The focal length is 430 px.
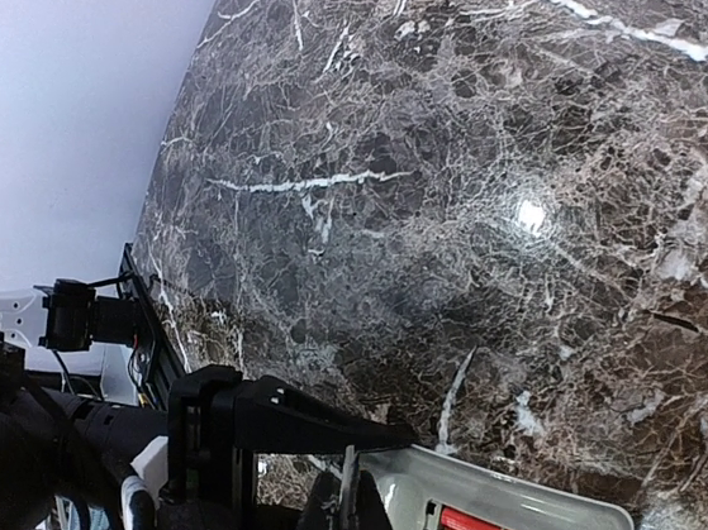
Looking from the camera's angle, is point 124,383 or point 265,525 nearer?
point 265,525

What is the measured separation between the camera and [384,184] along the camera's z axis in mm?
233

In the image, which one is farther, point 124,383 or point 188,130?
point 124,383

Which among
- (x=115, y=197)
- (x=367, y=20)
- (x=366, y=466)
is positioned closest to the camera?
(x=366, y=466)

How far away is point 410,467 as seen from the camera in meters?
0.172

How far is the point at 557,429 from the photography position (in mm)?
142

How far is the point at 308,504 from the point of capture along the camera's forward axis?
0.251ft

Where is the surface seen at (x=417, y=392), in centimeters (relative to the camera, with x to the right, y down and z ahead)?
(3.0, 6.0, 19.5)

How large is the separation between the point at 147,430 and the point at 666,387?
0.203m

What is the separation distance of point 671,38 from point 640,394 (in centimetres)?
13.6

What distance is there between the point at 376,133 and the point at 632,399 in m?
0.191

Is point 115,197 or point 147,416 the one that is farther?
point 115,197

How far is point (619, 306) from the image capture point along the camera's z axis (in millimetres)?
134

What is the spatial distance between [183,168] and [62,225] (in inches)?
11.84

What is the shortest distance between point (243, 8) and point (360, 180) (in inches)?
14.75

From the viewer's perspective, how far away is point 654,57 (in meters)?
0.130

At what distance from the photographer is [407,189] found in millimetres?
220

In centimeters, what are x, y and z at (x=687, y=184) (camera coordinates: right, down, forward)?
(11.7, -2.8, 11.9)

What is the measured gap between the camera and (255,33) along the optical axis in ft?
1.362

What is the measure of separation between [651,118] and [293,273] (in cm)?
22.5

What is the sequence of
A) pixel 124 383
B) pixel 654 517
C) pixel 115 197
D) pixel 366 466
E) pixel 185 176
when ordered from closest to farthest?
pixel 654 517 → pixel 366 466 → pixel 185 176 → pixel 124 383 → pixel 115 197

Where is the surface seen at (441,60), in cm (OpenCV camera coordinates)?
(4.8, -11.1, 21.5)

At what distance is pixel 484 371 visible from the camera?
6.73 inches
